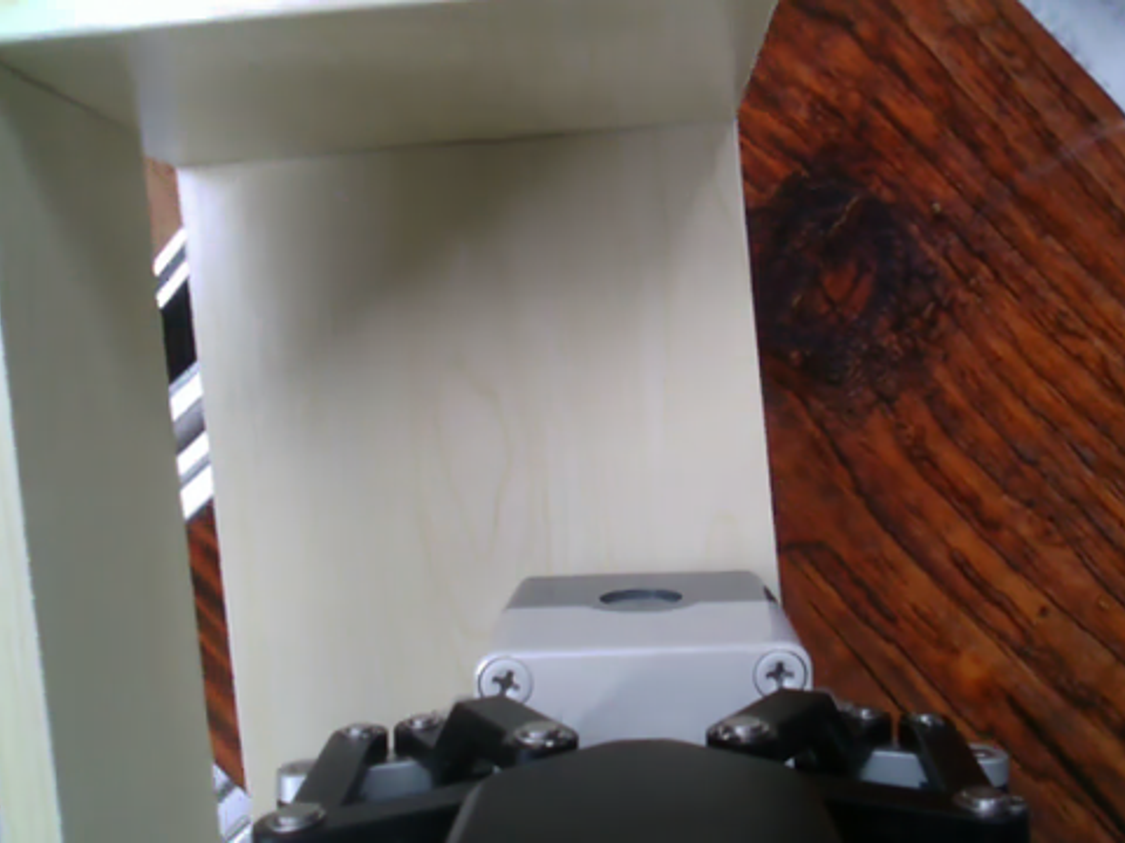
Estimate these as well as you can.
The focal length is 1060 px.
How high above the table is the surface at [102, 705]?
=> Approximately 358 mm.
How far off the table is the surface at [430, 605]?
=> Approximately 260 mm.
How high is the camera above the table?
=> Approximately 578 mm.
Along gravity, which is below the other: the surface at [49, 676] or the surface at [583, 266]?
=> The surface at [583, 266].
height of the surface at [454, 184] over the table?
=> Approximately 261 mm.
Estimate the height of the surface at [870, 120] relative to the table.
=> Approximately 0 mm.
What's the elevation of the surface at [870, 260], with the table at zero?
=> Approximately 0 mm.
